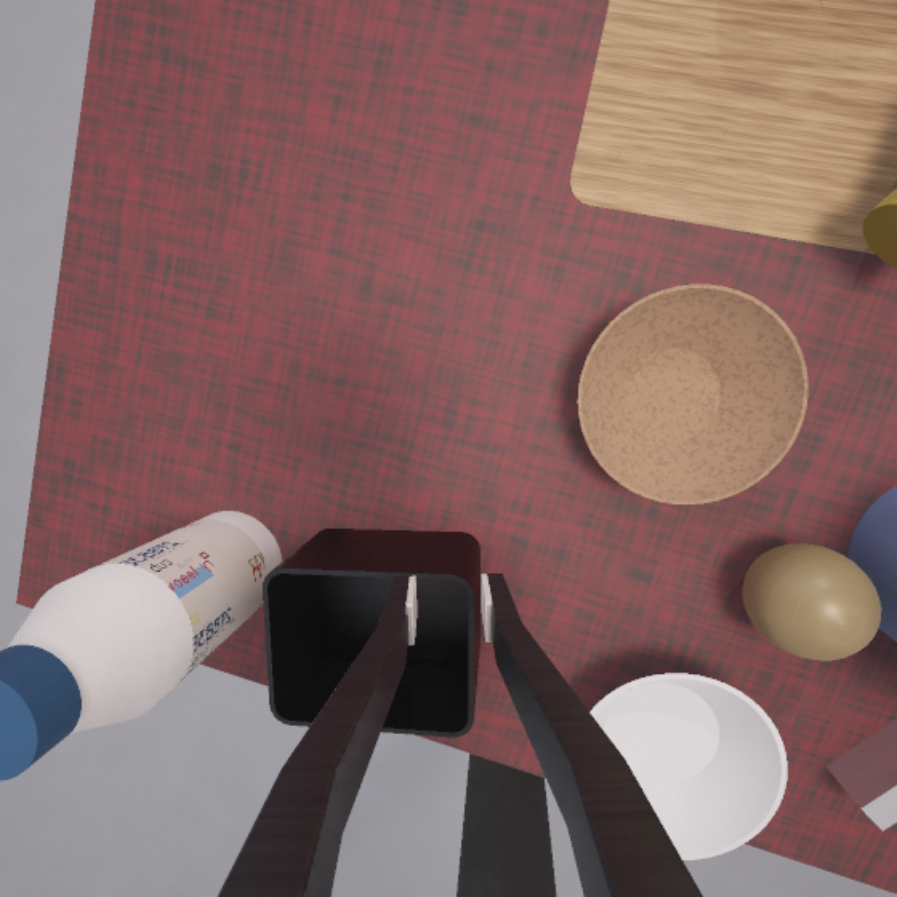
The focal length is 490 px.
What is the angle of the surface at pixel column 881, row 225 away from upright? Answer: 0°.
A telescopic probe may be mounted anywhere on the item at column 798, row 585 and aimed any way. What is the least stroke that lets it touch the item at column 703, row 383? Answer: 0.030 meters.
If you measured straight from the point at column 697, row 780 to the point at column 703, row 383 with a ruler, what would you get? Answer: 0.176 meters.
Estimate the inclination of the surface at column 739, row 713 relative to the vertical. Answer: 37°.
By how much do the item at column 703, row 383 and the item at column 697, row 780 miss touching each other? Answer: 0.068 meters.
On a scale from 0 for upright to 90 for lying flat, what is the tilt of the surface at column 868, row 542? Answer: 4°.
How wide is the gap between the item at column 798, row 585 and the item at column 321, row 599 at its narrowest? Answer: 0.105 meters.
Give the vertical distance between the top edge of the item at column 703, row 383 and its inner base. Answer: 0.021 meters.
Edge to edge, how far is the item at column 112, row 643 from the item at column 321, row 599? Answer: 0.016 meters.
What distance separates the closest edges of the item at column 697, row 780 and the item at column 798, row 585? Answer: 0.023 meters.
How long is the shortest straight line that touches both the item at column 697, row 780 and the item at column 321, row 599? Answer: 0.046 meters.
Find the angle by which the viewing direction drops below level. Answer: 80°.
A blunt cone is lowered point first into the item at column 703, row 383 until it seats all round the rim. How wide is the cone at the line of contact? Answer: 0.079 meters.
